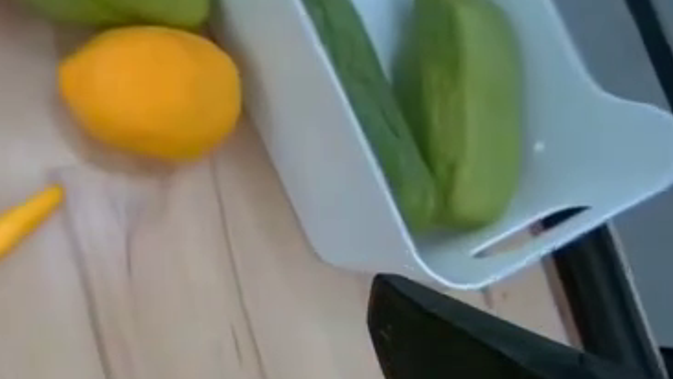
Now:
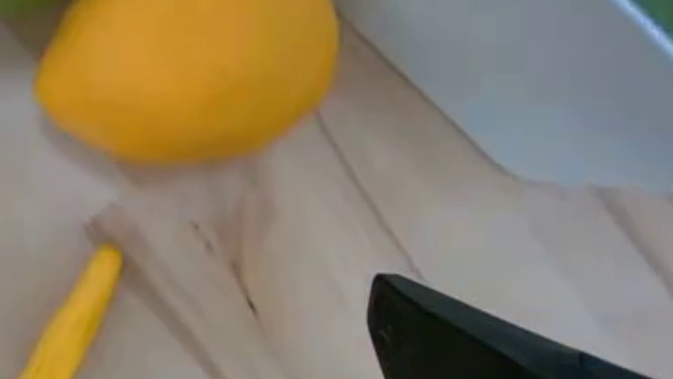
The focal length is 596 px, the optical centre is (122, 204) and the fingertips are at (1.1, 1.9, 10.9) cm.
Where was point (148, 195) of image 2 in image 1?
[92, 171]
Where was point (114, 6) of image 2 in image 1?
[125, 42]
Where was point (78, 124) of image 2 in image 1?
[75, 99]
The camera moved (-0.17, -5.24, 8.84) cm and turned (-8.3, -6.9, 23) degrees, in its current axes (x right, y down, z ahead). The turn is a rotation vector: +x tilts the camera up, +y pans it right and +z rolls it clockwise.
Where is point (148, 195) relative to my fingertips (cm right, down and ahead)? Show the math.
Match in image 1: (92, 171)
Lens distortion: small
With the camera's turn undone = (92, 171) rotated by (8.3, 6.9, -23) degrees = (134, 86)
Disparity in y = 86 − 195 = -109 px
Pixels from centre = 86 − 204 = -118 px
Depth = (focal length × move down − pixels from centre × move ahead) ÷ disparity = (596 × (-5.24) − (-118) × 8.84) ÷ (-109) = (-3123.04 − (-1043.12)) ÷ (-109) = -2079.92 ÷ (-109) = 19.1 cm
Right of the camera = (x − centre x) × depth ÷ focal length = (148 − 122) × 19.1 ÷ 596 = 0.8 cm
Down from the camera = (y − centre y) × depth ÷ focal length = (195 − 204) × 19.1 ÷ 596 = -0.3 cm
From the fingertips = (right, down, depth) − fingertips = (0.8, -0.3, 19.1) − (1.1, 1.9, 10.9) = (-0.3, -2.2, 8.2) cm
Is that point where the fingertips would close? no
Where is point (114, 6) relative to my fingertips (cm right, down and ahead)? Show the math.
Match in image 1: (125, 42)
Lens distortion: small
With the camera's turn undone = (125, 42) rotated by (8.3, 6.9, -23) degrees = (112, -55)
Disparity in y = -55 − 6 = -61 px
Pixels from centre = -55 − 204 = -259 px
Depth = (focal length × move down − pixels from centre × move ahead) ÷ disparity = (596 × (-5.24) − (-259) × 8.84) ÷ (-61) = (-3123.04 − (-2289.56)) ÷ (-61) = -833.48 ÷ (-61) = 13.7 cm
Right of the camera = (x − centre x) × depth ÷ focal length = (114 − 122) × 13.7 ÷ 596 = -0.2 cm
Down from the camera = (y − centre y) × depth ÷ focal length = (6 − 204) × 13.7 ÷ 596 = -4.6 cm
From the fingertips = (right, down, depth) − fingertips = (-0.2, -4.6, 13.7) − (1.1, 1.9, 10.9) = (-1.3, -6.5, 2.8) cm
Is that point where the fingertips would close? no
